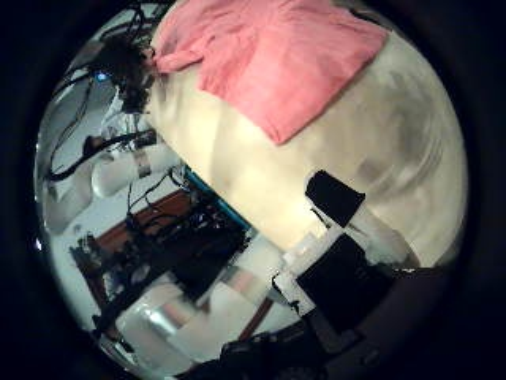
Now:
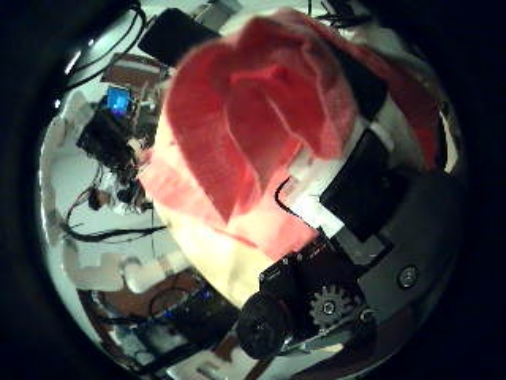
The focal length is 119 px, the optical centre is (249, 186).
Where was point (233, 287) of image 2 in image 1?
[218, 145]
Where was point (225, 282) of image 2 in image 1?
[208, 144]
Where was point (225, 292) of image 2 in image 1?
[209, 170]
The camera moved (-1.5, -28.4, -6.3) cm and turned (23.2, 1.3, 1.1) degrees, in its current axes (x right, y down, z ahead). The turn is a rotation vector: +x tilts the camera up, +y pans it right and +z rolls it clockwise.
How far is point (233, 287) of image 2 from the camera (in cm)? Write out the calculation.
Match in image 1: (218, 145)
Lens distortion: too large to triangulate
Estimated depth: about 28.4 cm
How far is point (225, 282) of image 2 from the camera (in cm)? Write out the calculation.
Match in image 1: (208, 144)
Lens distortion: too large to triangulate
Estimated depth: about 30.0 cm
